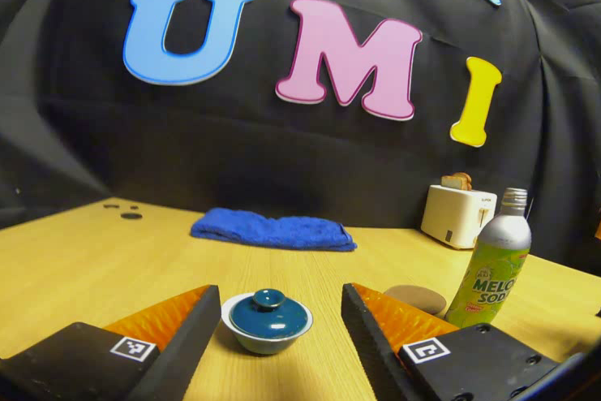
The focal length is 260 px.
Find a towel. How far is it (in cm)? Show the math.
Location: (272, 232)
Edge pixels: (194, 222), (353, 239)
Apparent size = sqrt((353 - 194)^2 + (239 - 222)^2) = 160 px
Real size: about 32.3 cm
Distance = focal length * real size / apparent size = 260 * 32.3 / 160 = 52.5 cm
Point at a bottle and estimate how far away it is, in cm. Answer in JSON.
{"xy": [490, 263], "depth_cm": 14.8}
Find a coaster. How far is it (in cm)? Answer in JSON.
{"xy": [414, 298], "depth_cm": 26.7}
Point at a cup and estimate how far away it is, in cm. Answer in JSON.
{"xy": [267, 326], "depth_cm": 15.2}
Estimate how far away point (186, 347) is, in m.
0.08
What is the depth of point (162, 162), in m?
0.58
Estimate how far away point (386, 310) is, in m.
0.10
